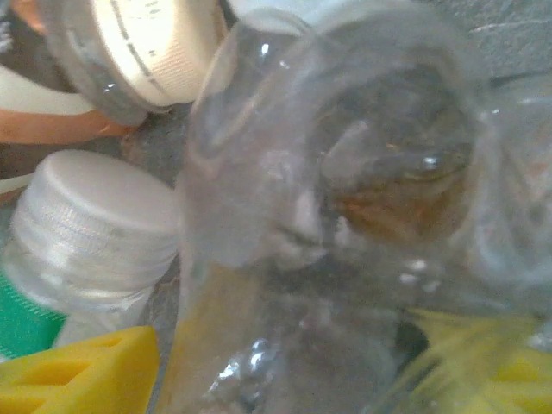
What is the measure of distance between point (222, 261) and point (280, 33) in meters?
0.066

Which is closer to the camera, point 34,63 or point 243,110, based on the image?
point 34,63

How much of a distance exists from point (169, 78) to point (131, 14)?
1.3 cm

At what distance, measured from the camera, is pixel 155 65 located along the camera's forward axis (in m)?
0.070

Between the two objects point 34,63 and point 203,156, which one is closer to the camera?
point 34,63

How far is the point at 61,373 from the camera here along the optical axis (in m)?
0.072

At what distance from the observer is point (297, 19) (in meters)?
0.089

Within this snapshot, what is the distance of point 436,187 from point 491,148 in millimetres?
15

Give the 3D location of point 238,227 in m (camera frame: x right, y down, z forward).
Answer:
(-0.010, 0.006, 0.105)

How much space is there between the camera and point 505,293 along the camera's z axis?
86mm

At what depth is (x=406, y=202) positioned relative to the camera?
0.297 ft

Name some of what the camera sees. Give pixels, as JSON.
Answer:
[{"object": "clear bottle", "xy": [328, 216]}]

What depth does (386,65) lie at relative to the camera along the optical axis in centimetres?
8.5

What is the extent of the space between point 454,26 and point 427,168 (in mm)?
33

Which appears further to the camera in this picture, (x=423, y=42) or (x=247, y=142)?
(x=247, y=142)

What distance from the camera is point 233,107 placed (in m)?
0.099

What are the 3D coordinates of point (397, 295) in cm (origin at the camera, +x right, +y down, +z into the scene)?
(3.5, 2.5, 9.5)

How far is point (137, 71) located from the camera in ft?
0.230
